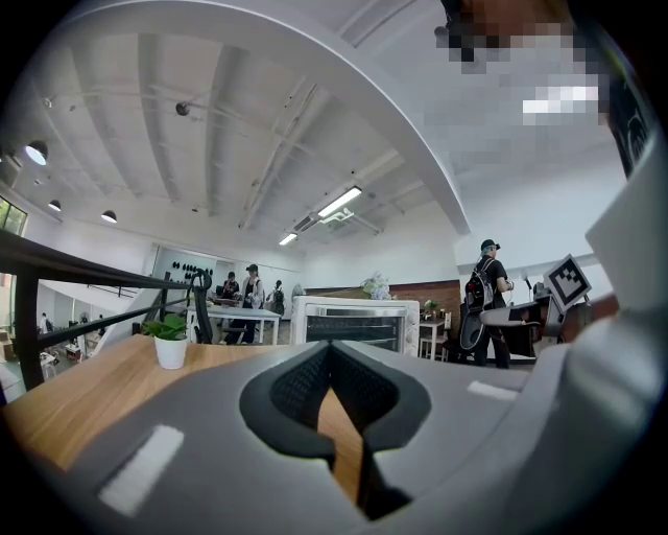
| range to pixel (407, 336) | 19 in |
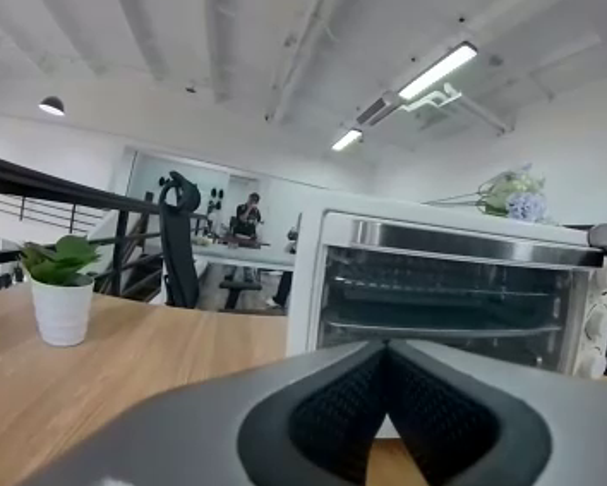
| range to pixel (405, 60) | 111 in |
